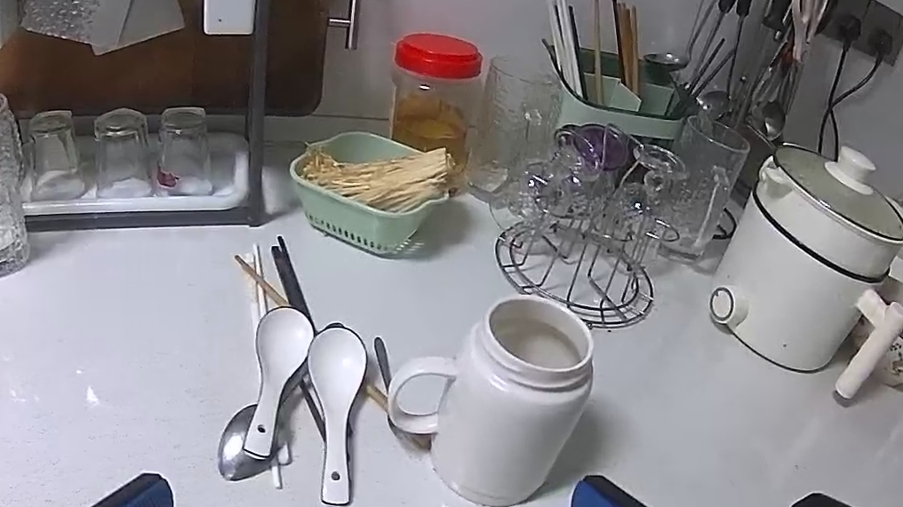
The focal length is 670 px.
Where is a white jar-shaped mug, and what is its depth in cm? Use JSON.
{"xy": [514, 407], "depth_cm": 38.3}
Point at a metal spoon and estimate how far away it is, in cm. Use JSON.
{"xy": [233, 452], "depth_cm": 43.8}
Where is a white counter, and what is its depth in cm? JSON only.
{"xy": [65, 393], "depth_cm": 46.2}
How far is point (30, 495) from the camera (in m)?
0.392
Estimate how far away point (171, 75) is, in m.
0.619
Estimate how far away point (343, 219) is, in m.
0.615
